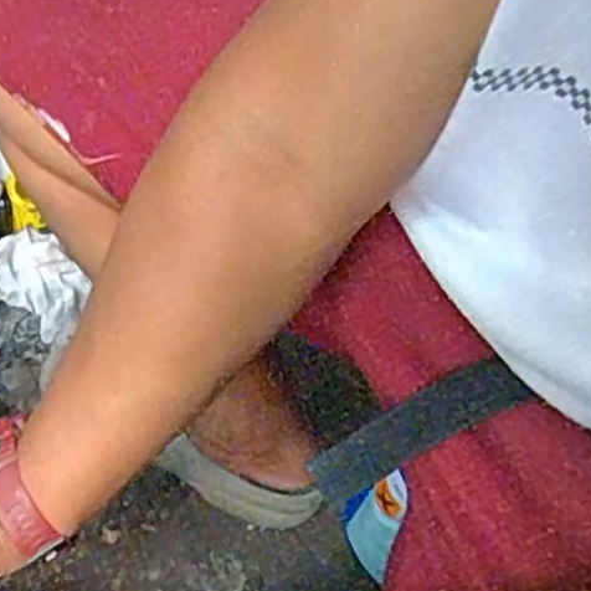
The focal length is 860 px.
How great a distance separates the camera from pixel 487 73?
311 mm

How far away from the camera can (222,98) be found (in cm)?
34.4

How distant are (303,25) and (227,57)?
1.54 inches

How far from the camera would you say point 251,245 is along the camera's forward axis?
364 mm

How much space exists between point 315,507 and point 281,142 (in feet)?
1.609

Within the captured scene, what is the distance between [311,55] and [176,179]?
0.075 m

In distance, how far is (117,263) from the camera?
1.232ft

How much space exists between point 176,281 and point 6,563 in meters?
0.176

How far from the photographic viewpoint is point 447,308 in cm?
40.8

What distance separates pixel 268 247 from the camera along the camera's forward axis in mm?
366

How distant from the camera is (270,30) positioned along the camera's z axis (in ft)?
1.086

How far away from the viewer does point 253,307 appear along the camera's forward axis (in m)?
0.380

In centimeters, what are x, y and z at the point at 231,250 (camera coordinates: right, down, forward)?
(-2.8, -1.9, 36.5)

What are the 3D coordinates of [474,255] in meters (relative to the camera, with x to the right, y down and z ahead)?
(0.075, -0.017, 0.395)

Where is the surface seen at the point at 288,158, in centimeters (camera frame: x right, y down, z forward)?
(-0.4, -5.3, 34.3)

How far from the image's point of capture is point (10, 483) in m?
0.414

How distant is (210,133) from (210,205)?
0.029 metres
